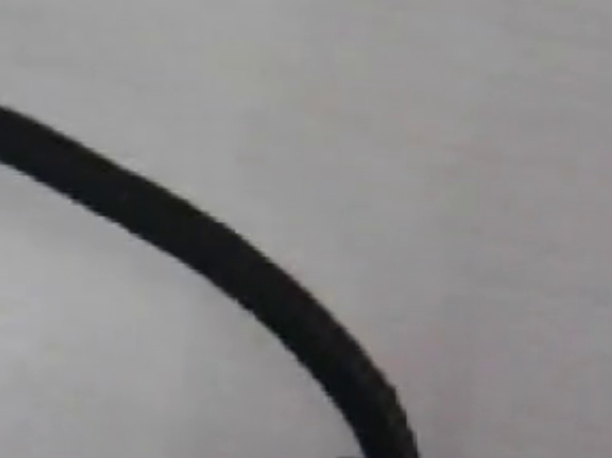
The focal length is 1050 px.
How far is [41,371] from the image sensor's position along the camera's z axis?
148 mm

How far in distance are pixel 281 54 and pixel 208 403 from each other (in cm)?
5.3

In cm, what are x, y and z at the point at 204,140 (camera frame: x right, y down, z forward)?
(-1.5, -1.3, 15.6)

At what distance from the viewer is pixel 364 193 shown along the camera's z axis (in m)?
0.16

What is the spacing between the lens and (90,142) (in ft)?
0.51

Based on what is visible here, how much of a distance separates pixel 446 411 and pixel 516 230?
3.0cm

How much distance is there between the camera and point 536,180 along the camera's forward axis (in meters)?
0.16

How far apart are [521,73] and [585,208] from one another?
2.3 cm

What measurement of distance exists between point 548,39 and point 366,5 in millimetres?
29

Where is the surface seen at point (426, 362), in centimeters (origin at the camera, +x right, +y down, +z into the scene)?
(1.8, 2.0, 15.2)

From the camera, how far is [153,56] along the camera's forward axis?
15.8 centimetres

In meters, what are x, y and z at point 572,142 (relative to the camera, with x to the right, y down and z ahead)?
(0.041, -0.013, 0.161)

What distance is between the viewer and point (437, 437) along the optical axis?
0.15m

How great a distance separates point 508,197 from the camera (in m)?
0.16

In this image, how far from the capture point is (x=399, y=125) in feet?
0.52

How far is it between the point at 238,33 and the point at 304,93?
0.01m

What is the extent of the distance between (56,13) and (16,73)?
11mm

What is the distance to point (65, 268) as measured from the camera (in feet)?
0.50
